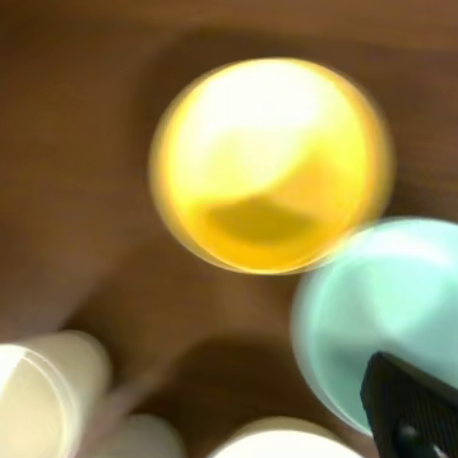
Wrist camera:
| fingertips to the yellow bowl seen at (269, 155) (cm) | 21.1 |
